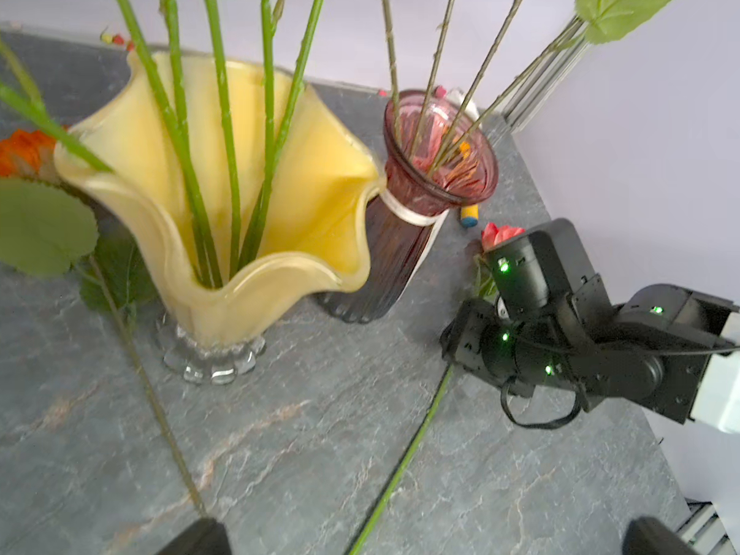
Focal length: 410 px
Q1. Suppose the orange flower at (18, 156) gets packed so it sits right over the yellow vase at (333, 181). In the photo, does the orange flower at (18, 156) move left or right?
A1. right

Q2. If the camera were centred on the orange flower at (18, 156) and should pan to centre the yellow vase at (333, 181), which pan direction would be an error, right or left?
A2. left

Q3. If the yellow vase at (333, 181) were perfectly sharp in this shot, would any blur on the green stem at (395, 481) come from it being behind the focus or in front of the focus?
A3. behind the focus

